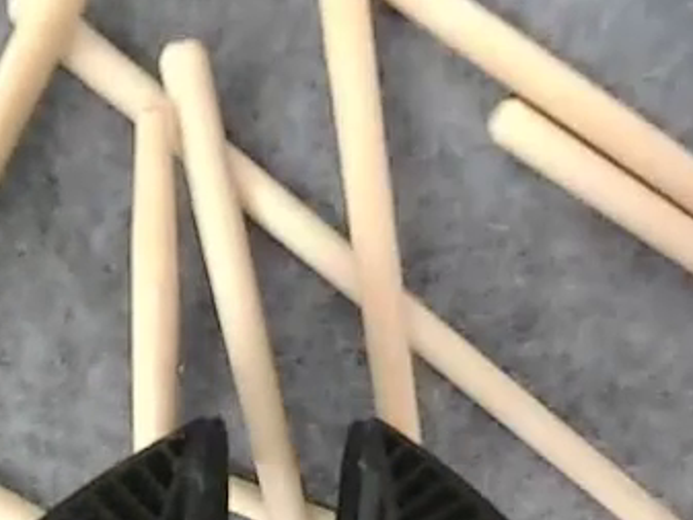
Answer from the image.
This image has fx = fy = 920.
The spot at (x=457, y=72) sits 11.6 cm from the camera.
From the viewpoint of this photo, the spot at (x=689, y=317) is 12.9 cm away.
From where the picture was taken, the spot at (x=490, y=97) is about 11.7 cm away.
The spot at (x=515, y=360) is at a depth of 13.0 cm.
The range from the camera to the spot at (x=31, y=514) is 13.1 cm.
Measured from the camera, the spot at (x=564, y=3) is 11.4 cm away.
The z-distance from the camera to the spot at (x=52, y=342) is 12.5 cm.
